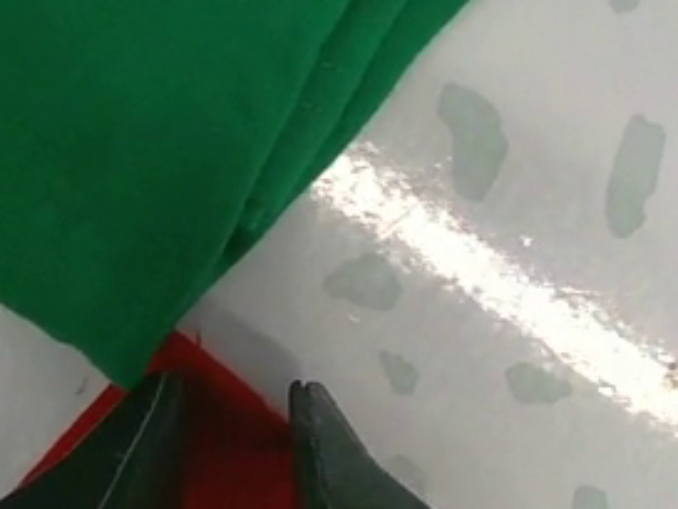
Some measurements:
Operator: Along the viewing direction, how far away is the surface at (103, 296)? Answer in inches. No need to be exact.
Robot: I'd say 5 inches.
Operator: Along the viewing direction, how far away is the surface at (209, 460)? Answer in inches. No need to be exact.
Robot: I'd say 6 inches.
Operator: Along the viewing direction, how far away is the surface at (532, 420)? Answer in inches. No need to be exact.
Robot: I'd say 6 inches.
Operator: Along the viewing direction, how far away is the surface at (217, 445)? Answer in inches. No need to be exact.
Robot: I'd say 6 inches.
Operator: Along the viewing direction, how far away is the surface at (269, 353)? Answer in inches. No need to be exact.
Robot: I'd say 6 inches.
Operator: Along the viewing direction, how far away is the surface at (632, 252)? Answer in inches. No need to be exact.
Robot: I'd say 6 inches.
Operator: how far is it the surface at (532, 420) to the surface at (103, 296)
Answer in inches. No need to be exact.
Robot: The distance is about 3 inches.
